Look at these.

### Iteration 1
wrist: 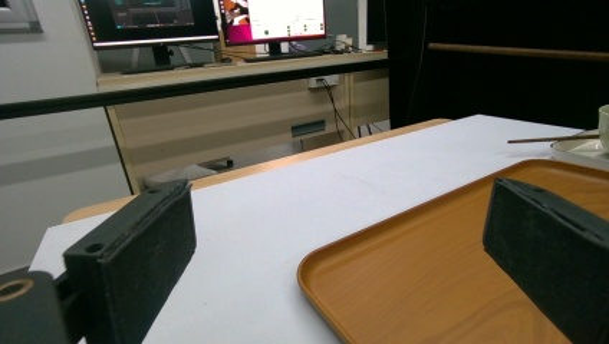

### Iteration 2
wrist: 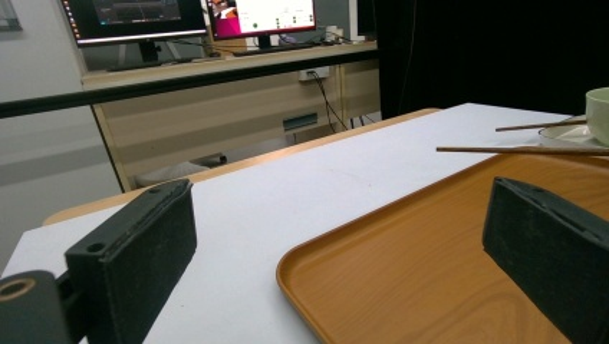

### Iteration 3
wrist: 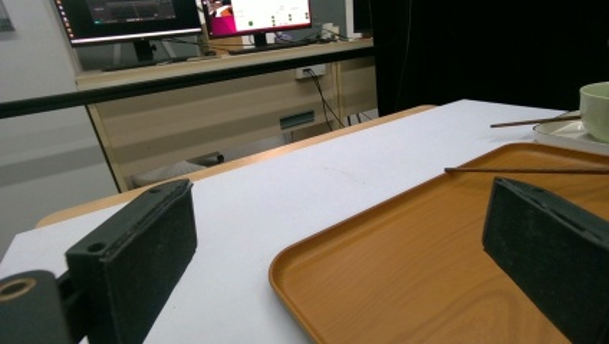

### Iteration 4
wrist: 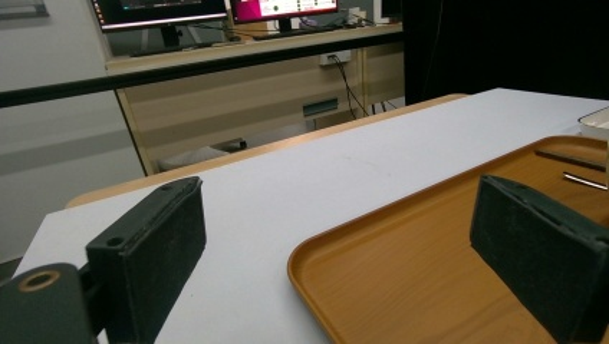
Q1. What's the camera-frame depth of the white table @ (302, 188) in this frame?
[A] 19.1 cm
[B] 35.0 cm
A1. B

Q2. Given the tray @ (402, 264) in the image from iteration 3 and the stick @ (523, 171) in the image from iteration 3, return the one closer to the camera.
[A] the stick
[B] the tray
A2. B

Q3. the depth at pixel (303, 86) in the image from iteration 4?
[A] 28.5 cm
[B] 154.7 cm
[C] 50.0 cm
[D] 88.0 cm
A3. B

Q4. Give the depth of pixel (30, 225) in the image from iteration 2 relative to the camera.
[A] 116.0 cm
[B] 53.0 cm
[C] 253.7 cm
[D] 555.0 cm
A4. A

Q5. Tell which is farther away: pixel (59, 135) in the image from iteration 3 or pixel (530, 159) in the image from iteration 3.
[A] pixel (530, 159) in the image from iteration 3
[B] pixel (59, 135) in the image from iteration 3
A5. B

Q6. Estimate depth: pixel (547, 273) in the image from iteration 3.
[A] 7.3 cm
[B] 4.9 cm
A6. A

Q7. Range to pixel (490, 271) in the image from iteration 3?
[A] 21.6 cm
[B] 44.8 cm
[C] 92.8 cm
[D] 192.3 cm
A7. A

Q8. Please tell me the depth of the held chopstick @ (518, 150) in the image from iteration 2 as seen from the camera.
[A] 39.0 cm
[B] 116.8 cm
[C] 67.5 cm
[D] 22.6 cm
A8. A

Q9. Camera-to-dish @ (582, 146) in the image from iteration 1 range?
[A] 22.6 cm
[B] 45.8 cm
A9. B

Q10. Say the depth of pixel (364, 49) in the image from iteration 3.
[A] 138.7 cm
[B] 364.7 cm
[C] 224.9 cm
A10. A

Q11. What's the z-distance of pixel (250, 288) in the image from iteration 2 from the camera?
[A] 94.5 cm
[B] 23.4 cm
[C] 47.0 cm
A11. B

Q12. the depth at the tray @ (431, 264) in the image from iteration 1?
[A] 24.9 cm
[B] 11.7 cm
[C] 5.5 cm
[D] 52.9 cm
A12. A

